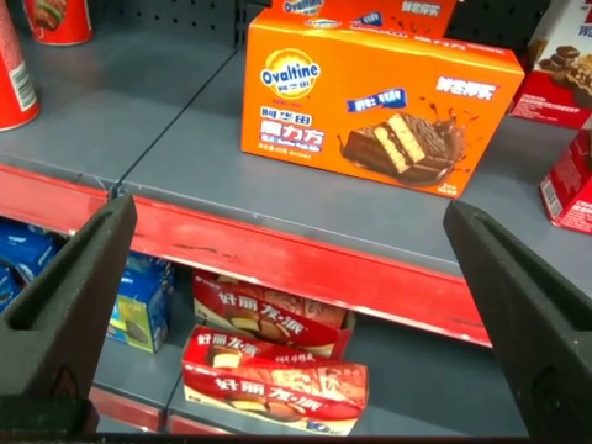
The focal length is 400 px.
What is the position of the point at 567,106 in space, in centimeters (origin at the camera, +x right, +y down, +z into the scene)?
(28.5, -12.1, 45.0)

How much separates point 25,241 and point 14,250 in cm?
2.3

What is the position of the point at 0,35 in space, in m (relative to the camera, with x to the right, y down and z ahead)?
(-0.215, -0.137, 0.281)

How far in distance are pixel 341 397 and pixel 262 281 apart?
0.30 m

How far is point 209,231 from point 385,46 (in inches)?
6.65

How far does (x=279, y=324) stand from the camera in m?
0.62

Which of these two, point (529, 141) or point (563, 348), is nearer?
point (563, 348)

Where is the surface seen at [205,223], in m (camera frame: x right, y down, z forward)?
(-0.064, 0.001, 0.283)

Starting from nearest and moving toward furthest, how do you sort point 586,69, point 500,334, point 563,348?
point 563,348, point 500,334, point 586,69

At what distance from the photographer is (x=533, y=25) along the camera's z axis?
0.44 metres

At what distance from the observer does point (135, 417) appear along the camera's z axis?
1.945 feet

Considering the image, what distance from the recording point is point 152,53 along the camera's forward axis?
46.1cm

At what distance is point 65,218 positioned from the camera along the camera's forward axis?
300 millimetres

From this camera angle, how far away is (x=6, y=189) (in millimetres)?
294

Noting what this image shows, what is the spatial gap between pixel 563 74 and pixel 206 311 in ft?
1.81

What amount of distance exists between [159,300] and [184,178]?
1.159 ft

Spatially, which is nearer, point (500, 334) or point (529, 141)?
point (500, 334)

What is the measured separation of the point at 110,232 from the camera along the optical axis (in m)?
0.10

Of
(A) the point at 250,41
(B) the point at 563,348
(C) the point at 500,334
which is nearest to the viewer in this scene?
(B) the point at 563,348

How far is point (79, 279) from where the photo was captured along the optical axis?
84mm

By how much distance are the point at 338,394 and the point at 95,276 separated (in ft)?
1.62

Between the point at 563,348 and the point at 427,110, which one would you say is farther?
the point at 427,110

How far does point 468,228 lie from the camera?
114 millimetres
